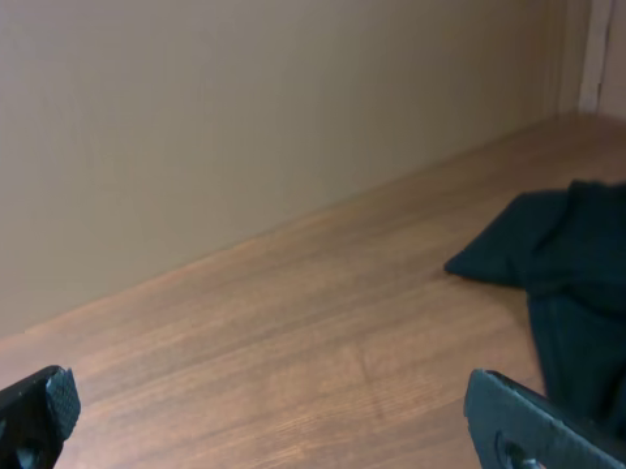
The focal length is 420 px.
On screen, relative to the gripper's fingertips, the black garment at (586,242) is higher.
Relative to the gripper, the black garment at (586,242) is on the right.
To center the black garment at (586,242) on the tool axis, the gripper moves 30.2 cm right and 10.6 cm down.
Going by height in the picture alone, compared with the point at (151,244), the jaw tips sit lower.
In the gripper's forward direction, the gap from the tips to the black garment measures 29.5 cm.
